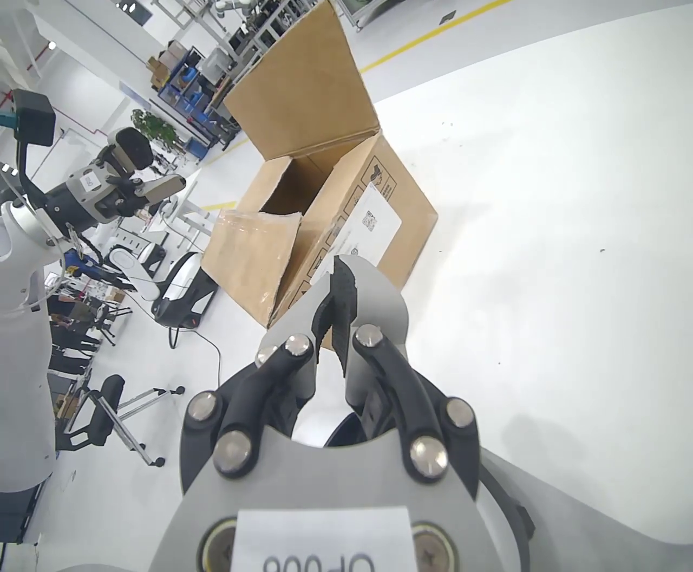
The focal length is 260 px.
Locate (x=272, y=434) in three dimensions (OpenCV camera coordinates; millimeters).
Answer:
(-15, 39, 62)

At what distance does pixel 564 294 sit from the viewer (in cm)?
23.2

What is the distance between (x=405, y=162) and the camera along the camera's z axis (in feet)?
1.546

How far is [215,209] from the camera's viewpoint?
366.0 cm

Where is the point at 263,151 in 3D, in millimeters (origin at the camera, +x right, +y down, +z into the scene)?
(-133, -225, 473)

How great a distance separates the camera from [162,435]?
5.980 ft

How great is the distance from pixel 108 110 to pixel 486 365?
27.087ft

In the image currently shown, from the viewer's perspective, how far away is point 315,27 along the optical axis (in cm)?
21.9

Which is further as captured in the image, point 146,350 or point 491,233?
point 146,350

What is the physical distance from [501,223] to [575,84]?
0.225 m

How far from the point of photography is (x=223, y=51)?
4.490 m

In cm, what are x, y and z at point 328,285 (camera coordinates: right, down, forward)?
(-0.3, 0.5, 11.7)

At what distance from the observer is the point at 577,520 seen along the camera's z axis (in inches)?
6.36

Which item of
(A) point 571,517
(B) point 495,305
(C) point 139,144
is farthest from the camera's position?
(C) point 139,144

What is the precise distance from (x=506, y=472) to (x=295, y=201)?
50.2cm

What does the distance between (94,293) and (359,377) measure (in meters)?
5.638

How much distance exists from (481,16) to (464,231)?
2257mm

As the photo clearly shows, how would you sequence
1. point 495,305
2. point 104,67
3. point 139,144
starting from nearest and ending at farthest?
1. point 495,305
2. point 139,144
3. point 104,67

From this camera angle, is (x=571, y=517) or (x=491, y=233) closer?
(x=571, y=517)

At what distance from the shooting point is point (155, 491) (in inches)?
62.12

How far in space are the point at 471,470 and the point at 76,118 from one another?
8.587 m

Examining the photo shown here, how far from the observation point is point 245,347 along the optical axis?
1.664 metres

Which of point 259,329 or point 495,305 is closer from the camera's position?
point 495,305
